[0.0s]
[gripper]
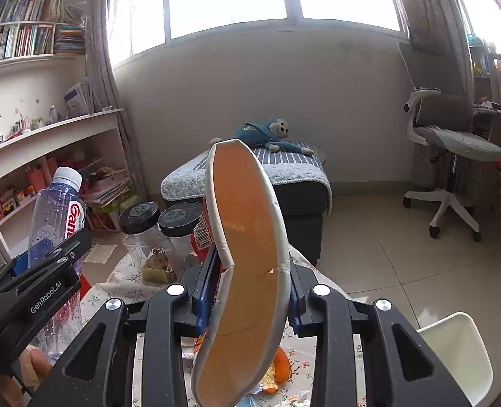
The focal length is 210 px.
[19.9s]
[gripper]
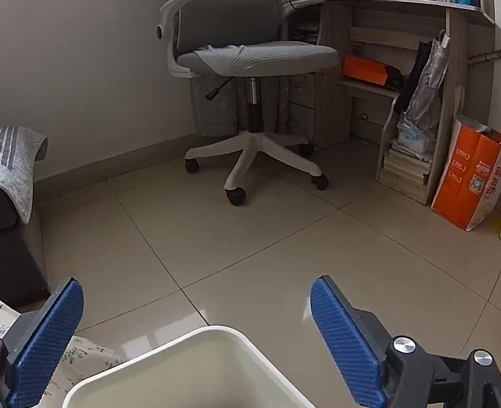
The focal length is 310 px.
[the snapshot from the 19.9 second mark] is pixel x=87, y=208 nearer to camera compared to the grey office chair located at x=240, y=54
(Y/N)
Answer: N
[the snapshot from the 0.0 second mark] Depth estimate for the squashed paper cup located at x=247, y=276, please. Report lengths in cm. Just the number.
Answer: 8.4
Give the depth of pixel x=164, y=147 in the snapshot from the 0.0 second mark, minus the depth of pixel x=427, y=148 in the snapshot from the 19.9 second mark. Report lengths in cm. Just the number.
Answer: 26.6
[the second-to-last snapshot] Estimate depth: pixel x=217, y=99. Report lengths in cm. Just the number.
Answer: 108.6
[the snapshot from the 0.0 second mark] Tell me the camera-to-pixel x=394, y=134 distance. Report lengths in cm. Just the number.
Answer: 102.5
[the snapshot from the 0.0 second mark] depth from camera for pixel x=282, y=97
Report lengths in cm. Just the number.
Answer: 104.3
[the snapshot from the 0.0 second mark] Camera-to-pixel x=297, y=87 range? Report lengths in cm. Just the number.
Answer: 100.6
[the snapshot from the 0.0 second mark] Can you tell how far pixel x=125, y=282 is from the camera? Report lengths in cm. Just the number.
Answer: 40.1
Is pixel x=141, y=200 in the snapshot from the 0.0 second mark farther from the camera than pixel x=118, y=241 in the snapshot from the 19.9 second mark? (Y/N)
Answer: Y
